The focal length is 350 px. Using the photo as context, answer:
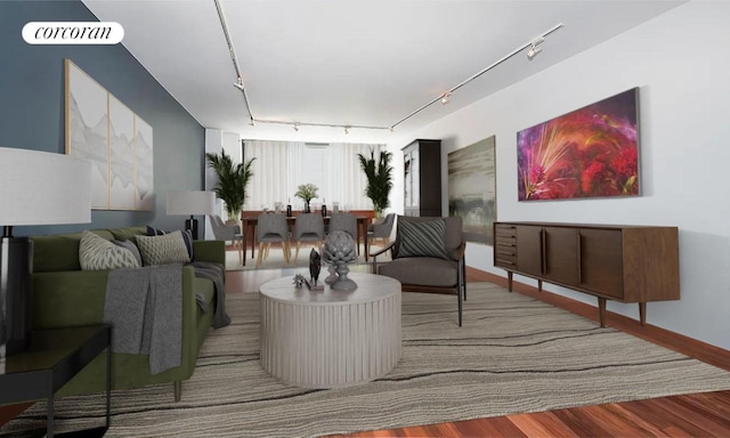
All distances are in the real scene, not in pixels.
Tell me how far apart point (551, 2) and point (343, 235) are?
263 cm

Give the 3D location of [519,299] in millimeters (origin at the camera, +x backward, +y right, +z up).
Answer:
(-3762, 1655, -861)

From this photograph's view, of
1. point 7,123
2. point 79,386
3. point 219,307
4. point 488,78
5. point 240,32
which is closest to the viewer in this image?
point 79,386

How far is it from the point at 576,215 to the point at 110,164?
188 inches

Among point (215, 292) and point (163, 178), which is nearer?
point (215, 292)

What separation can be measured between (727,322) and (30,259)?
13.5ft

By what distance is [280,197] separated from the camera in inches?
372

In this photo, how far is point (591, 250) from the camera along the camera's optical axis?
2.94 meters

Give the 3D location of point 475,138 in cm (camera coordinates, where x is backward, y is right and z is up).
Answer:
(-569, 178, 130)

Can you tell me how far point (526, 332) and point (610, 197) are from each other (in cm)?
168

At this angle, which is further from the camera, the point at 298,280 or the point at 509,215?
the point at 509,215

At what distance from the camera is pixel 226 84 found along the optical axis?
491 cm

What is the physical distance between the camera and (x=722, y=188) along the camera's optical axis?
2.53 metres

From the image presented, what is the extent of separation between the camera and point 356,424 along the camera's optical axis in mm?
1580

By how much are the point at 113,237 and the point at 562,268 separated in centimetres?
378

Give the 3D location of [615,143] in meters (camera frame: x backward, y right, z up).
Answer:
(-3.32, 2.37, 0.72)

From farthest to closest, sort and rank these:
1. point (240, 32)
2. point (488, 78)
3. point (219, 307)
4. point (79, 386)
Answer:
point (488, 78), point (240, 32), point (219, 307), point (79, 386)

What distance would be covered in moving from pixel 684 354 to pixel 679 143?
1623 millimetres

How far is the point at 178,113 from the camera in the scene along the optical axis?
19.0 feet

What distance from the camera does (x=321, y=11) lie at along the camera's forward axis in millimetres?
3080

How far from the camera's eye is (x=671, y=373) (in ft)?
6.79

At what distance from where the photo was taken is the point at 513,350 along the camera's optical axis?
240 cm

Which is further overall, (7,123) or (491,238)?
(491,238)
